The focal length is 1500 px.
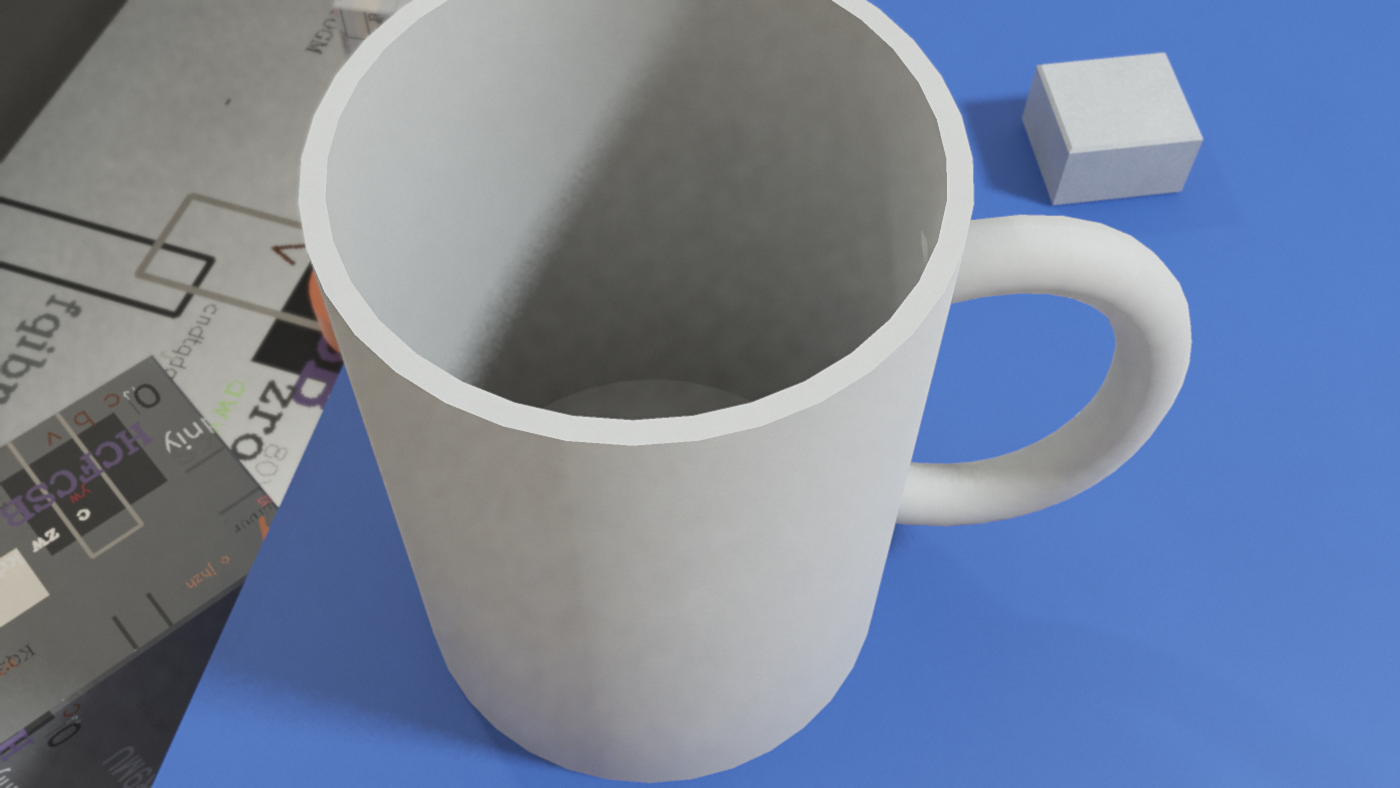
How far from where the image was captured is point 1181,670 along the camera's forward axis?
249 millimetres

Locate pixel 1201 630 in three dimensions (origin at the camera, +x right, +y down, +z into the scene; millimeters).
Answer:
(84, 40, 253)

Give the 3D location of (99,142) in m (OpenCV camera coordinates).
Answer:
(-0.255, -0.107, 0.640)

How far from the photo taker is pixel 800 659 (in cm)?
21.5

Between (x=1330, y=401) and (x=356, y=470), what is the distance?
17.9 centimetres

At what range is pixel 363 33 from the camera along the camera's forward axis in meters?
0.600

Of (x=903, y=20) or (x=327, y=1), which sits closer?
(x=903, y=20)

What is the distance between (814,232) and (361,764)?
11.0 cm

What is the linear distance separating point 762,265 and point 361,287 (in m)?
0.072

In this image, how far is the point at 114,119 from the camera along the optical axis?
64.7 cm

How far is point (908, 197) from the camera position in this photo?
19.3 centimetres

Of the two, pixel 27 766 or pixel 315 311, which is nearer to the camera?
pixel 27 766

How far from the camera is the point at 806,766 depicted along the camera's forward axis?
23.9cm

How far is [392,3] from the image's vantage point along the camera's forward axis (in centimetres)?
59.1

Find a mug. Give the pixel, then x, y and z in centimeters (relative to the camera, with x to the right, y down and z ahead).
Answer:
(670,290), at (-0.5, -1.7, 25.2)

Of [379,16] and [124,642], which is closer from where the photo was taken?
[124,642]

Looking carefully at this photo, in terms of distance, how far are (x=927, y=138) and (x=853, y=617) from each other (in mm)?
76

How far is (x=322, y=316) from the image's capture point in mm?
568
